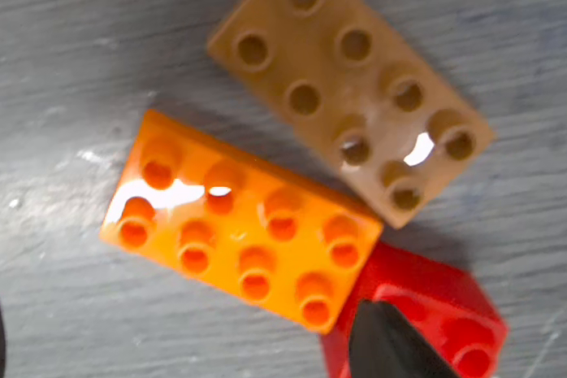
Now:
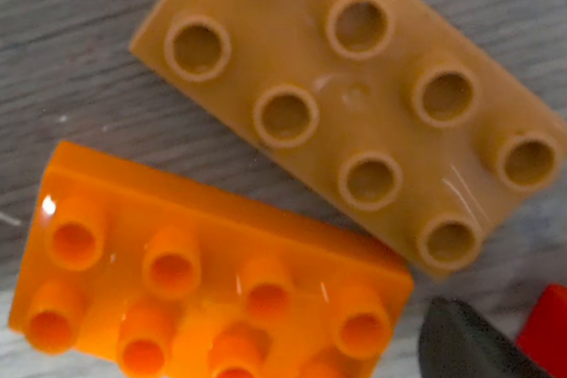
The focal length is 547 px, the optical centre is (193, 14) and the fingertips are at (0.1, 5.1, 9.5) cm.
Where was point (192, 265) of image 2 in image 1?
[232, 199]
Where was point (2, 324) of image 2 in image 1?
[87, 241]
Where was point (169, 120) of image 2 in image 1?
[223, 101]
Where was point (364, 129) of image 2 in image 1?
[353, 114]
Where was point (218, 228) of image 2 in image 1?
[252, 176]
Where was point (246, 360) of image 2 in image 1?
[264, 270]
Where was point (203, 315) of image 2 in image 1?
[237, 235]
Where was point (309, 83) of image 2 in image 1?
[320, 80]
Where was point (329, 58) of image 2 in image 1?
[334, 65]
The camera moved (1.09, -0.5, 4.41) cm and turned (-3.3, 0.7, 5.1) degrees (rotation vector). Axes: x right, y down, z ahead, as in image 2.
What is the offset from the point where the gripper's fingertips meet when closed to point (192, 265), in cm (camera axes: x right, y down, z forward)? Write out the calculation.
In image 1: (232, 199)
Lens distortion: small
Without the rotation = (232, 199) rotated by (3.3, -0.7, -5.1) degrees = (239, 161)
Parallax in y = 161 − 265 = -104 px
Pixels from centre = 161 − 14 = 147 px
Depth = (focal length × move down − pixels from centre × move ahead) ÷ parallax = (547 × (-0.5) − 147 × 4.41) ÷ (-104) = (-273.5 − 648.27) ÷ (-104) = -921.77 ÷ (-104) = 8.9 cm
Right of the camera ≈ 0.0 cm
Down from the camera ≈ 3.8 cm
Offset = (right, down, depth) − fingertips = (0.0, 3.8, 8.9) − (0.1, 5.1, 9.5) = (-0.1, -1.3, -0.6) cm
Would closing now pinch that exact spot? maybe
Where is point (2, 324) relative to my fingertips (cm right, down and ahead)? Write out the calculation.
In image 1: (87, 241)
Lens distortion: small
Without the rotation = (87, 241) rotated by (3.3, -0.7, -5.1) degrees = (101, 214)
Parallax in y = 214 − 324 = -110 px
Pixels from centre = 214 − 14 = 200 px
Depth = (focal length × move down − pixels from centre × move ahead) ÷ parallax = (547 × (-0.5) − 200 × 4.41) ÷ (-110) = (-273.5 − 882) ÷ (-110) = -1155.5 ÷ (-110) = 10.5 cm
Right of the camera ≈ -3.7 cm
Down from the camera ≈ 5.6 cm
Offset = (right, down, depth) − fingertips = (-3.7, 5.6, 10.5) − (0.1, 5.1, 9.5) = (-3.8, 0.5, 1.0) cm
Would closing now pinch that exact spot? maybe
